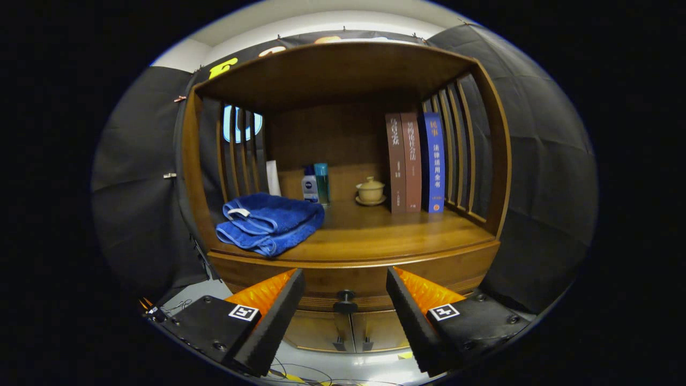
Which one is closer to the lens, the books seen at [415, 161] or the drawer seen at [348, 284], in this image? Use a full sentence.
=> Weighing the books seen at [415, 161] against the drawer seen at [348, 284] for camera distance, the nearer is the drawer.
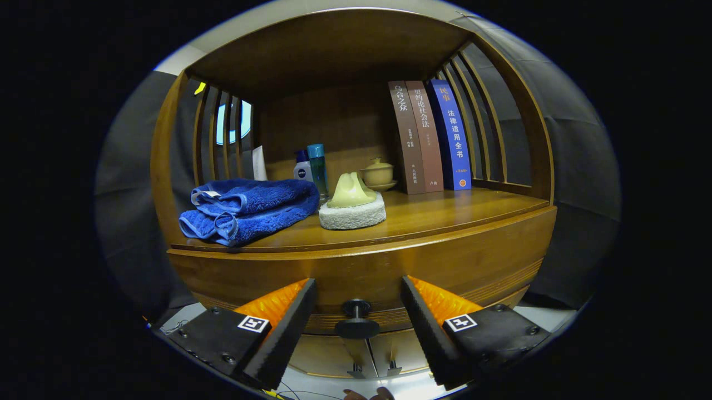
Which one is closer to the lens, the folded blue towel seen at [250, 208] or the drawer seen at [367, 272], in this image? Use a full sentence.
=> Weighing the folded blue towel seen at [250, 208] against the drawer seen at [367, 272] for camera distance, the nearer is the drawer.
